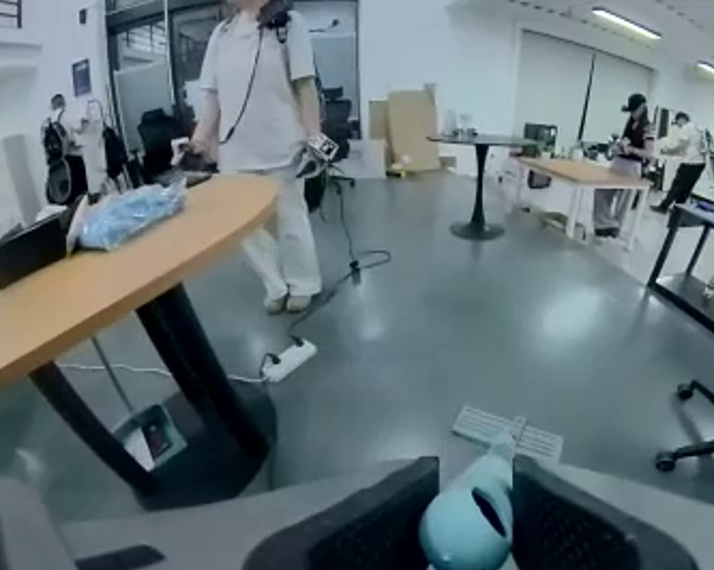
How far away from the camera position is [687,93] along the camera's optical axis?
3.44 meters

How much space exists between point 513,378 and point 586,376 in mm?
308

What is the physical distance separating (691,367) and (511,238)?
1.53 metres

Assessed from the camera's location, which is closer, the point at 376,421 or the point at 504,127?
the point at 376,421

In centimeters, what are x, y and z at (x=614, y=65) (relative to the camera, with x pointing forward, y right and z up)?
(357.9, 380.5, 380.8)

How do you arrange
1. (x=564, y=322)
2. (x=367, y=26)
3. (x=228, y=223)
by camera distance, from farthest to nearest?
1. (x=367, y=26)
2. (x=564, y=322)
3. (x=228, y=223)

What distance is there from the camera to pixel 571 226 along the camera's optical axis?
2.14m

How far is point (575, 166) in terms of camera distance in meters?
2.50

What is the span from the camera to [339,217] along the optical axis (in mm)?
2872

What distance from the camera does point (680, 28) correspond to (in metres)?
2.07

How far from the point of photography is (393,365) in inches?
50.42

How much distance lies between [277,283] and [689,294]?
7.760 ft

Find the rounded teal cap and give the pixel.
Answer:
[468,532]

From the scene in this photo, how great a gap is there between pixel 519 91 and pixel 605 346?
4.26 m

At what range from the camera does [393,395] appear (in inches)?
45.32

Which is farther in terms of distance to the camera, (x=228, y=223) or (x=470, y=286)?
(x=470, y=286)

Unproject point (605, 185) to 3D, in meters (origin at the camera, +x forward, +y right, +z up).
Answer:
(2.007, 1.911, 0.860)

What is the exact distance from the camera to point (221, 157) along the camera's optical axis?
1.37m
